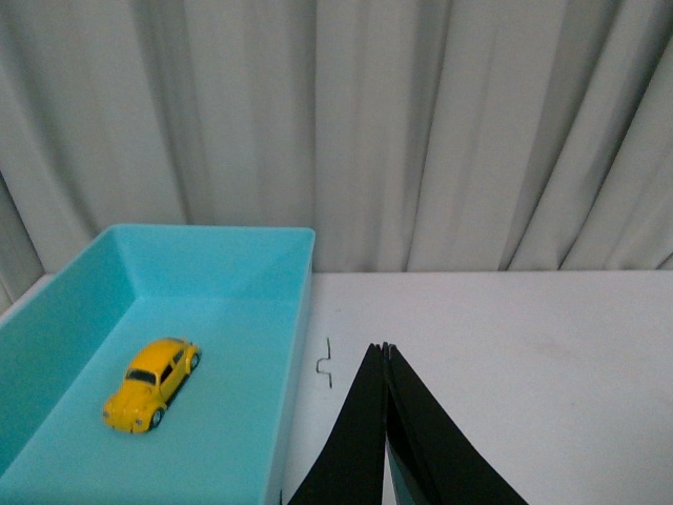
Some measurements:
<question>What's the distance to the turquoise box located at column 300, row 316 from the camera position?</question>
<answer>Somewhere near 14.9 inches.</answer>
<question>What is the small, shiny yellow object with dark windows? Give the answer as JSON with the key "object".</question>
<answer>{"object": "toy car"}</answer>
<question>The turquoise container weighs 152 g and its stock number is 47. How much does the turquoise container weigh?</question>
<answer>152 g</answer>
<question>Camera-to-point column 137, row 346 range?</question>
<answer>18.2 inches from the camera.</answer>
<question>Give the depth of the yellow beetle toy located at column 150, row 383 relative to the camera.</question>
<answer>I'd estimate 14.6 inches.</answer>
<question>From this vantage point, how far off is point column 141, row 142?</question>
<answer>18.3 inches or so.</answer>
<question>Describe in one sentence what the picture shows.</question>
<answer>A yellow toy car sits in an open turquoise bin on a white table, with pale grey curtains behind and a black gripper at the bottom edge.</answer>
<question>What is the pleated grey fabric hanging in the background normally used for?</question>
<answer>Blocking light or giving privacy</answer>
